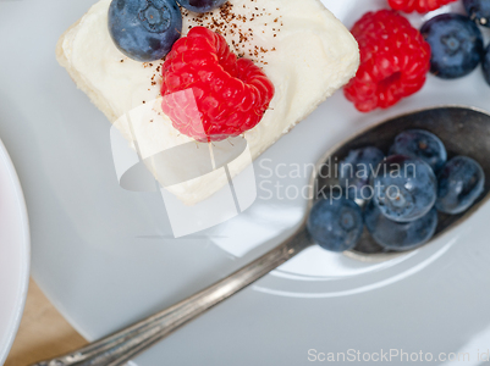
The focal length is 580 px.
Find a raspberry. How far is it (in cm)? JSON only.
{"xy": [213, 88], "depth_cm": 10.8}
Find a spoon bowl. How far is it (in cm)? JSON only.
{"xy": [455, 138], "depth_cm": 14.6}
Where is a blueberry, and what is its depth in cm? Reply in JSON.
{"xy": [144, 22], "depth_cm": 11.3}
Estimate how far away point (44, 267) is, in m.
0.136
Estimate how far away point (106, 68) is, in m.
0.124
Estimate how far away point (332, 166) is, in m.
0.148
